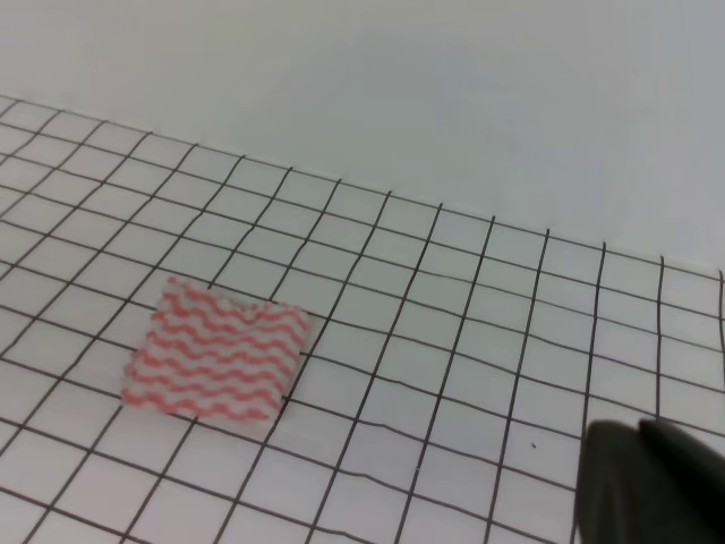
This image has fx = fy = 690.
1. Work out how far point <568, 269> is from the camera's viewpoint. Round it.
Depth: 0.60 meters.
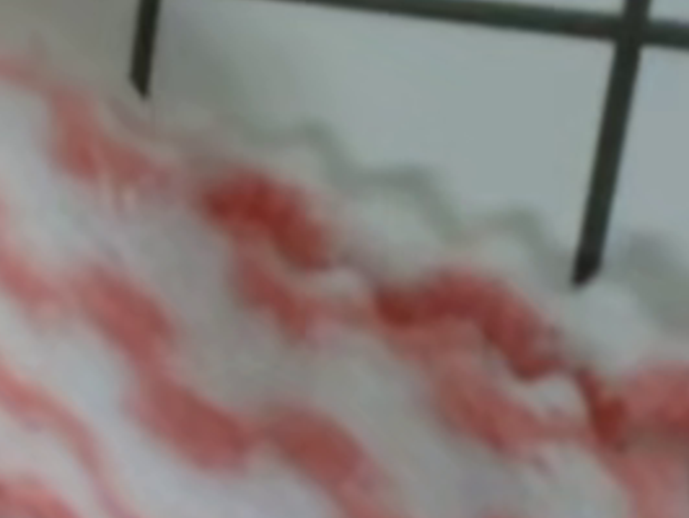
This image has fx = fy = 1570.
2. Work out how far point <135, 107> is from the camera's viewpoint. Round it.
Depth: 0.16 meters.
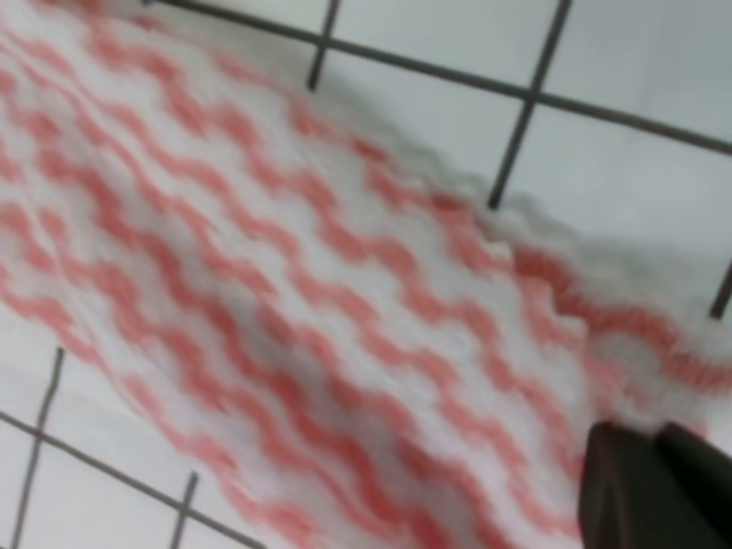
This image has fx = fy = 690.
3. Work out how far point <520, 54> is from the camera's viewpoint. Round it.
Depth: 0.15 meters.
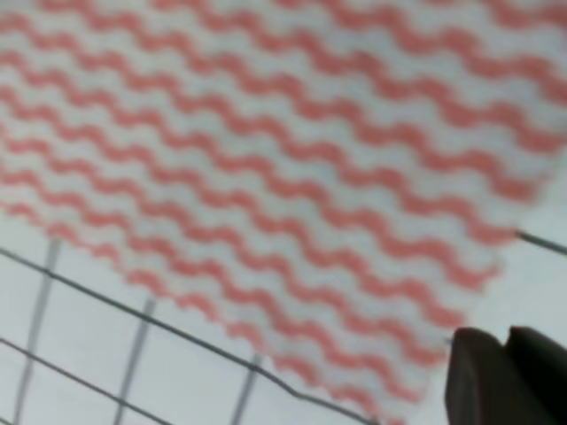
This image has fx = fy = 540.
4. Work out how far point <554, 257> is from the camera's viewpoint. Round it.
Depth: 0.16 meters.
